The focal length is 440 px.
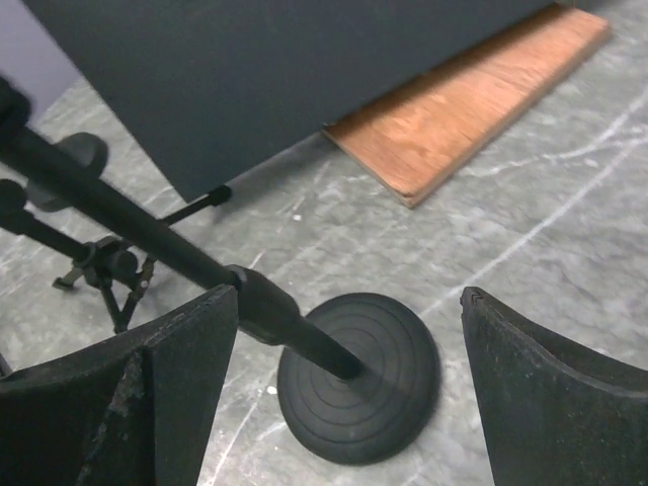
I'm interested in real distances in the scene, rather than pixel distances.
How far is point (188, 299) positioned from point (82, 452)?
32.3 cm

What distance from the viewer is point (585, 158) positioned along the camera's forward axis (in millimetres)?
295

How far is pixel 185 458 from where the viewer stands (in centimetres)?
11.2

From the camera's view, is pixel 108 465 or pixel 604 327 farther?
pixel 604 327

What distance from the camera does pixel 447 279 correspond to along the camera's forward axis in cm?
29.7

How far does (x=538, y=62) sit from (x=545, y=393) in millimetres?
340

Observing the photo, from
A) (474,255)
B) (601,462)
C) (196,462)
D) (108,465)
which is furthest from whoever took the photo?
(474,255)

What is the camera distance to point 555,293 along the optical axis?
26.2 cm

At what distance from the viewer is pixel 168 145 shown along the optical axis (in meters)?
0.37

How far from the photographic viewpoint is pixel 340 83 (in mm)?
357

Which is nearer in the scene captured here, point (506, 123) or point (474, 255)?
point (474, 255)

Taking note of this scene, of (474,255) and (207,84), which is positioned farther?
(207,84)

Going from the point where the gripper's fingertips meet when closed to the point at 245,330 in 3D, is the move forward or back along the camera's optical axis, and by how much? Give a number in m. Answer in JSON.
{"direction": "forward", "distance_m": 0.037}

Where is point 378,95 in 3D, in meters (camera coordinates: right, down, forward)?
(0.046, -0.123, 0.364)

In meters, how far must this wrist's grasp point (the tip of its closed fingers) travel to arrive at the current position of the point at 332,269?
0.19

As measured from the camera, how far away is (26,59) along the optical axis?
670 millimetres

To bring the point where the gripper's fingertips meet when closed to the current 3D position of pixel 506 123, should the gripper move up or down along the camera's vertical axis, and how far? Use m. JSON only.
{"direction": "up", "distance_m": 0.112}

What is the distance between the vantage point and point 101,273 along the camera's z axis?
356 mm

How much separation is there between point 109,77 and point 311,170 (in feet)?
0.56

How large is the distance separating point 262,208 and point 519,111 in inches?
9.10

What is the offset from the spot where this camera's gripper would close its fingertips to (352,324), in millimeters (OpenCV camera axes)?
(12, 36, 145)

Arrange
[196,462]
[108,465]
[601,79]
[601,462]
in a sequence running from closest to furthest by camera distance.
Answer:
[601,462] < [108,465] < [196,462] < [601,79]

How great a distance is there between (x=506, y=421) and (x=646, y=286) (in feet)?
0.68

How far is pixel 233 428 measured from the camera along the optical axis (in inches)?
12.27

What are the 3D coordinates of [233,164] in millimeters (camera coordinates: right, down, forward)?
(-76, -67, 383)

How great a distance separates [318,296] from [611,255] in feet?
0.66

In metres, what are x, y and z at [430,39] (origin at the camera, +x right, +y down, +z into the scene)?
(0.086, -0.164, 0.346)
